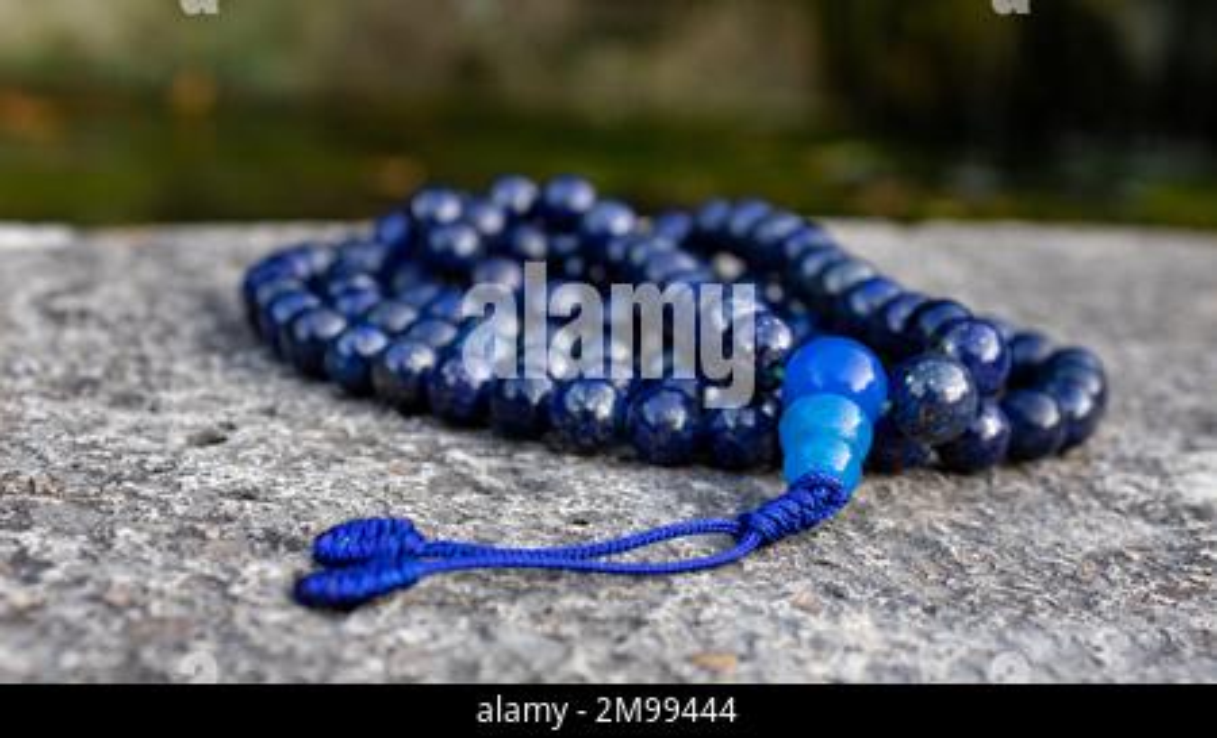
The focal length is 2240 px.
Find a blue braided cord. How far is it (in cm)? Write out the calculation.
Location: (582, 560)
Endpoints: (296, 587), (847, 501)
Size in pixels = √((847 − 296)² + (587 − 501)²) = 558 px
Real size ≈ 5.6 cm
Distance from the camera = focal length × real size ÷ size in pixels = 2240 × 5.6 ÷ 558 = 22.5 cm
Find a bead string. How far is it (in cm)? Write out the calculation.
Location: (666, 420)
Endpoints: (252, 323), (1104, 396)
Size in pixels = √((1104 − 252)² + (396 − 323)²) = 855 px
Real size ≈ 10.4 cm
Distance from the camera = focal length × real size ÷ size in pixels = 2240 × 10.4 ÷ 855 = 27.2 cm
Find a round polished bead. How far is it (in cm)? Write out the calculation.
Location: (837, 374)
Endpoints: (788, 366), (885, 382)
Size in pixels = √((885 − 788)² + (382 − 366)²) = 98 px
Real size ≈ 1.1 cm
Distance from the camera = focal length × real size ÷ size in pixels = 2240 × 1.1 ÷ 98 = 25.1 cm
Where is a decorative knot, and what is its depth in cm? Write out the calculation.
Location: (796, 506)
Endpoints: (742, 531), (845, 487)
Size in pixels = √((845 − 742)² + (531 − 487)²) = 112 px
Real size ≈ 1.2 cm
Distance from the camera = focal length × real size ÷ size in pixels = 2240 × 1.2 ÷ 112 = 24.0 cm
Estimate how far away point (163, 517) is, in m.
0.236
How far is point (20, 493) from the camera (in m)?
0.239
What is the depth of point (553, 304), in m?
0.292
